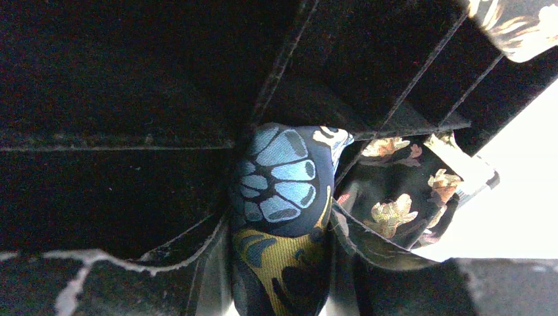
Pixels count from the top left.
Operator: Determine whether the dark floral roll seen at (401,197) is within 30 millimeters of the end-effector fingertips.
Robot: no
